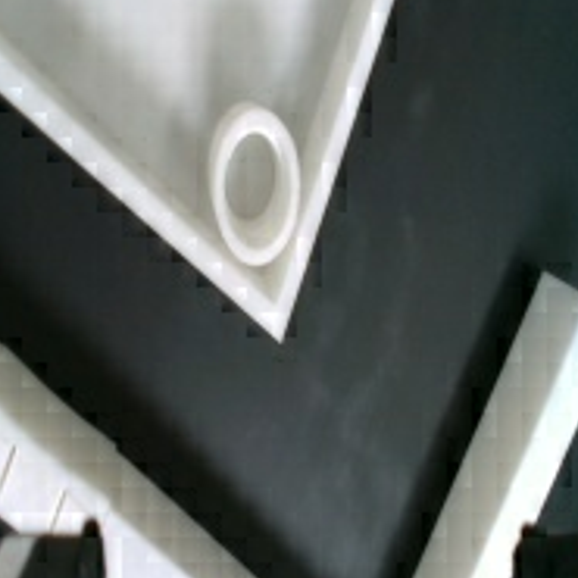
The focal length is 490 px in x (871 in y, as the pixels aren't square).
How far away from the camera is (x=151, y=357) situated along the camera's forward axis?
20.5 centimetres

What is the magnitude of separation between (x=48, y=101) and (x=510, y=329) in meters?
0.213

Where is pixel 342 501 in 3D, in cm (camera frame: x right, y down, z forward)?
(2.6, 5.8, 23.7)

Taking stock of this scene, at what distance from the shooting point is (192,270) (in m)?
0.204

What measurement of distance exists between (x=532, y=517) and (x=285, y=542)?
11.6 cm

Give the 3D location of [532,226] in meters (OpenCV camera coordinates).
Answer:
(0.118, -0.017, 0.244)

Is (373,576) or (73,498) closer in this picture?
(73,498)

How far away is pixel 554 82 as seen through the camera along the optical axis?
236mm

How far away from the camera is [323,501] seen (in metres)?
0.235

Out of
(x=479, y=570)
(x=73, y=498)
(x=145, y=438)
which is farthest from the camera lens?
(x=479, y=570)

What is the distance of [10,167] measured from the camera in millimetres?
182

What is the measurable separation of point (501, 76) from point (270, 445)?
14.1 centimetres

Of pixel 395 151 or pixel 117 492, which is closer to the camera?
pixel 117 492

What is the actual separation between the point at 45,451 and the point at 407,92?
0.544ft

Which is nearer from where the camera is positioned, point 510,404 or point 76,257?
point 76,257

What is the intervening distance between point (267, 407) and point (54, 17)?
121 millimetres

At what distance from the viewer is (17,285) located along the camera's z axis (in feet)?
0.618

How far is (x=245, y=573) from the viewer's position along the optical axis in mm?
226

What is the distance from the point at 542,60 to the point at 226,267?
16.0cm

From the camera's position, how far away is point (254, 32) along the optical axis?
194 mm

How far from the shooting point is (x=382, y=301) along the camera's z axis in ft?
0.750

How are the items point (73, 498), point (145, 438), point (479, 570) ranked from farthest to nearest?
1. point (479, 570)
2. point (145, 438)
3. point (73, 498)

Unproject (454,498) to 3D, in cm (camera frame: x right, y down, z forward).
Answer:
(8.2, 5.9, 24.8)
